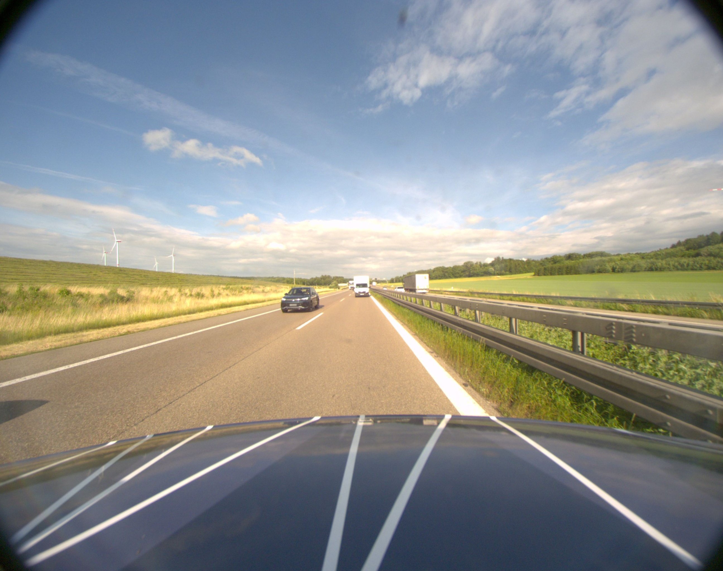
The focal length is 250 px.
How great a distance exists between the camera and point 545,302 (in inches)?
864

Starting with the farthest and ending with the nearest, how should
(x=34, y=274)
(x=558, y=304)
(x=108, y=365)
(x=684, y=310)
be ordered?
(x=34, y=274) > (x=558, y=304) > (x=684, y=310) > (x=108, y=365)

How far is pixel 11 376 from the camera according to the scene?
5507 mm

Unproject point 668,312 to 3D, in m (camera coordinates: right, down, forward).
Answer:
(15.80, 1.23, 13.12)

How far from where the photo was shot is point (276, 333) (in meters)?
9.47

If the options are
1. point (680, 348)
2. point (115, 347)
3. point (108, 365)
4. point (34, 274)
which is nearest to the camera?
point (680, 348)

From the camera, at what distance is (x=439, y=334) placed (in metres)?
7.07

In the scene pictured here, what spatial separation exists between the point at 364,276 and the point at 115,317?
2926 centimetres

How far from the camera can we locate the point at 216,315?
55.1 ft

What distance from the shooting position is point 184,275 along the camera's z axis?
79042 millimetres

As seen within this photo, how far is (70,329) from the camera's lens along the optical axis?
10991mm

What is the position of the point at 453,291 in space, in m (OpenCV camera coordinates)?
(16.30, 0.57, 45.85)

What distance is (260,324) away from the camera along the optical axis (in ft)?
39.6

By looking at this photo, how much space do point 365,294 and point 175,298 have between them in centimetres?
2332

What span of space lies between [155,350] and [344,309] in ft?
39.4

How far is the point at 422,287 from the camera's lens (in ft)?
155

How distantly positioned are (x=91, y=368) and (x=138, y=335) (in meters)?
5.39

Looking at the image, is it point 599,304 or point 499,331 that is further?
point 599,304

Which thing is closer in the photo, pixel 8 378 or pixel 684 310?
pixel 8 378

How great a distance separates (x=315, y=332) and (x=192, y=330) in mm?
5894

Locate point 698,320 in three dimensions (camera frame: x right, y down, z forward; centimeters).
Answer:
(1564, 148, 1184)

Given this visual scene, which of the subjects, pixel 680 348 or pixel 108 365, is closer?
pixel 680 348

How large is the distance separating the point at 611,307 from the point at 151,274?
266 feet
